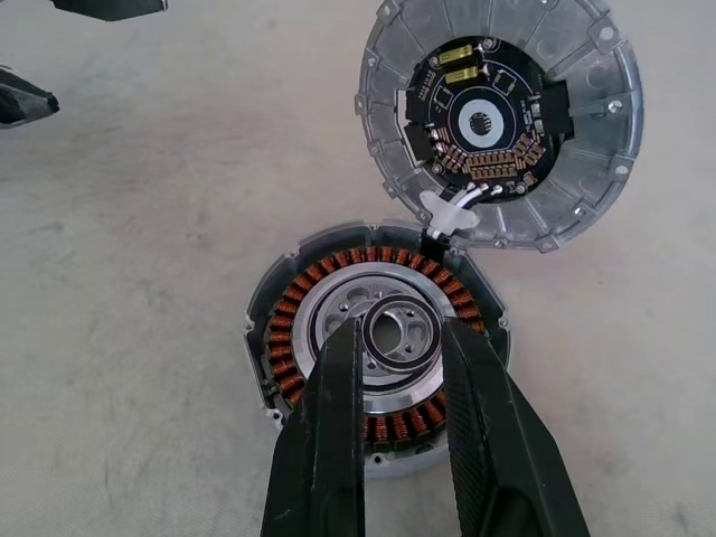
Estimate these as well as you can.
Could you check if the spot at (x=450, y=212) is closer to the camera than 10 inches? Return a boolean. True
Could you check if the spot at (x=154, y=341) is closer to the camera than 3 inches? Return a boolean. False
Could you check if the spot at (x=547, y=75) is closer to the camera than 7 inches? Return a boolean. True
